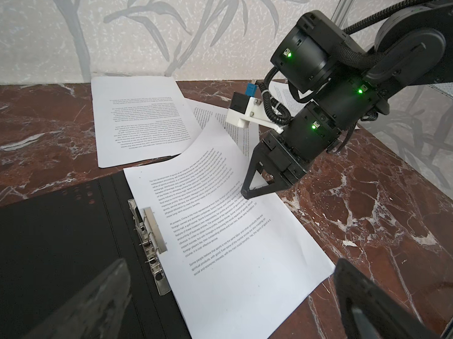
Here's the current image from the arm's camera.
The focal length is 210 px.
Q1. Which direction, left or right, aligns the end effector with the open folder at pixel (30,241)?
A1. left

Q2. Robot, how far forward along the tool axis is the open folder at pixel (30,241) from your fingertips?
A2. approximately 0.13 m

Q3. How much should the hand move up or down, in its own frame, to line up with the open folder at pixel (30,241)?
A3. down: 0.13 m

